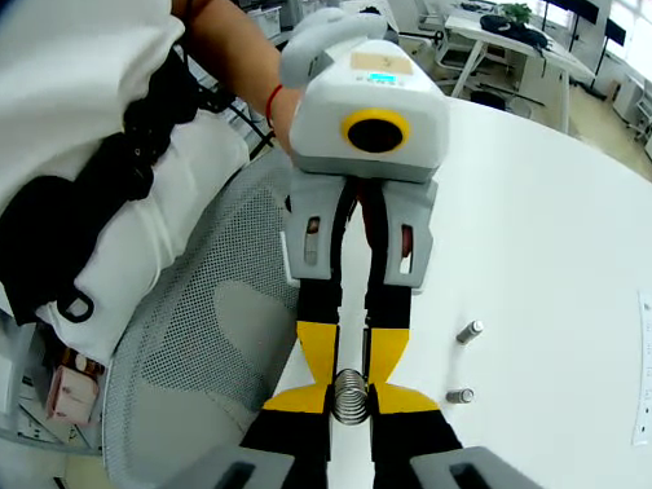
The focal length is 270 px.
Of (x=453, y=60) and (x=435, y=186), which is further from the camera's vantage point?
(x=453, y=60)

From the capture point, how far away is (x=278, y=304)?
0.367 meters

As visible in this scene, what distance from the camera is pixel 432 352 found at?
11.59 inches

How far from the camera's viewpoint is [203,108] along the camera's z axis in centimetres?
24.0

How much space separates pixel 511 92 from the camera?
193.4cm

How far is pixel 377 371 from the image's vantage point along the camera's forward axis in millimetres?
132

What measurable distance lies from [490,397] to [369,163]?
30.7 centimetres

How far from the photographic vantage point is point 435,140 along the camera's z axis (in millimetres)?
105

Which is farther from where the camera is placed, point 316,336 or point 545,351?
point 545,351

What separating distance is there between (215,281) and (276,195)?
0.130m

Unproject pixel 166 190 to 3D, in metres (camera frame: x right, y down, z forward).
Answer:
(-0.129, -0.044, 0.190)

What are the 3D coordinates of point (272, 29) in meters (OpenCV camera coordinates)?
(-0.418, -1.512, 1.449)

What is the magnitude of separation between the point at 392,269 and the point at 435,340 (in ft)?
0.705

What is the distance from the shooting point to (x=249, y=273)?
0.334m

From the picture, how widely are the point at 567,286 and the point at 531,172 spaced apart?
25.9 centimetres

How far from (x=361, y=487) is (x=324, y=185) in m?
0.317

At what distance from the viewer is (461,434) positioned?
23.1cm

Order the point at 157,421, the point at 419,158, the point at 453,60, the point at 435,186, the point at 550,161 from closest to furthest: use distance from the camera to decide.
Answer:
1. the point at 419,158
2. the point at 435,186
3. the point at 157,421
4. the point at 550,161
5. the point at 453,60

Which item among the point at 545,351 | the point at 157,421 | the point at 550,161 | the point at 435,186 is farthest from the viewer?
the point at 550,161

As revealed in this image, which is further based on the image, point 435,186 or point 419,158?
point 435,186

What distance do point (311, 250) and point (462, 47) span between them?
2292 millimetres

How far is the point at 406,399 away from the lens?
8.5 cm

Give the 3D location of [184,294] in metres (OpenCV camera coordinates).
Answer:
(-0.161, 0.054, 0.275)
